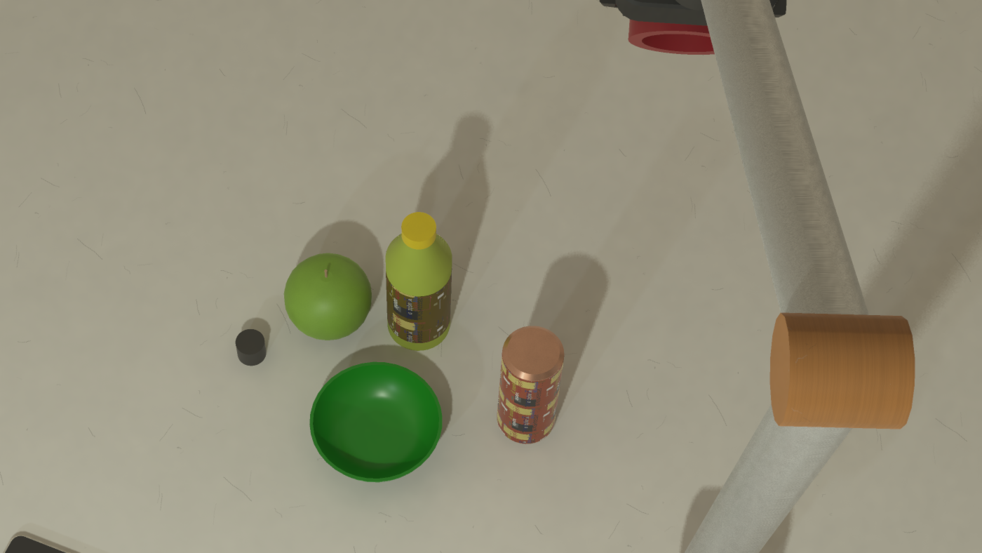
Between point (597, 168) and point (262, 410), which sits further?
point (597, 168)

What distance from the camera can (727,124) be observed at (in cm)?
187.8

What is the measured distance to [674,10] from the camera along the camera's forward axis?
151.6cm

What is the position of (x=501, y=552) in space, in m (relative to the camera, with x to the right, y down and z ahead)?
(0.010, 0.242, 1.640)

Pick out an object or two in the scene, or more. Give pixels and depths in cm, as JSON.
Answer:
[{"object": "cylinder", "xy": [250, 347], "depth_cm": 170.8}, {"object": "bowl", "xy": [376, 422], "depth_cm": 169.5}]

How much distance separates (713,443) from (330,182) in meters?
0.453

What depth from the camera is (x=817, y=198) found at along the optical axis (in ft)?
3.450

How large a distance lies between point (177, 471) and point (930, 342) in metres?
0.709

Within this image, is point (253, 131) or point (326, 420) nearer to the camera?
point (326, 420)

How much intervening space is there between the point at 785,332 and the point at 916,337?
0.854m

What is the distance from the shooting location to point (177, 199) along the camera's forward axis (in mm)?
1812

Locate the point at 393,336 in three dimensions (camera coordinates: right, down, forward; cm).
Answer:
(-9.1, 5.6, 173.8)

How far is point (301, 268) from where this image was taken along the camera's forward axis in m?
1.700

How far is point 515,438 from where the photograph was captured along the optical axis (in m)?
1.682

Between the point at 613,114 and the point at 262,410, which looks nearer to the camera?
the point at 262,410

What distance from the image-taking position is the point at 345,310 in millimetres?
1687

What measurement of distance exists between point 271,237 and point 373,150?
0.457 feet

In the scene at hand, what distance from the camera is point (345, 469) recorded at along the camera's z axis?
1.654 metres
